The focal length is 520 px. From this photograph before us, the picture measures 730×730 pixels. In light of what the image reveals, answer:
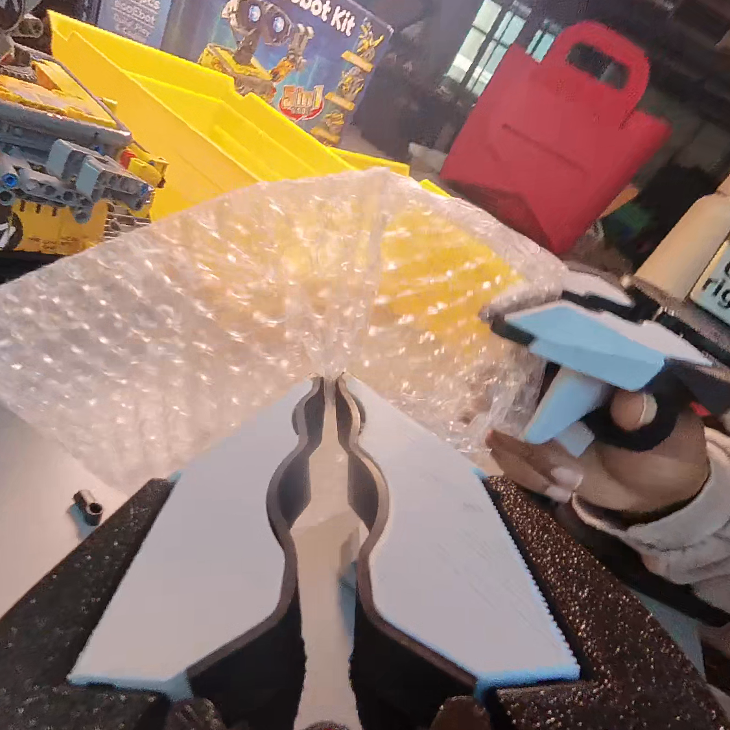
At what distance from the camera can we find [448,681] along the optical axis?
61 millimetres

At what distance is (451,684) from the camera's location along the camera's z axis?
61 millimetres

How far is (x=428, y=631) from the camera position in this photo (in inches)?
2.58

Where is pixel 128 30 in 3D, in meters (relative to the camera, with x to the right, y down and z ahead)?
(-0.236, -0.319, 0.554)

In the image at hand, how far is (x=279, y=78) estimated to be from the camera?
2.166 ft

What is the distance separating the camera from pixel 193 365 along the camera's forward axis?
154 mm

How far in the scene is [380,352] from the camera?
0.166 m

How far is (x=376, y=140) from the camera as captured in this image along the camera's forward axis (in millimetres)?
1060

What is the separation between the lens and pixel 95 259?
15.5 cm

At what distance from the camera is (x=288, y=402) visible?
0.390 feet
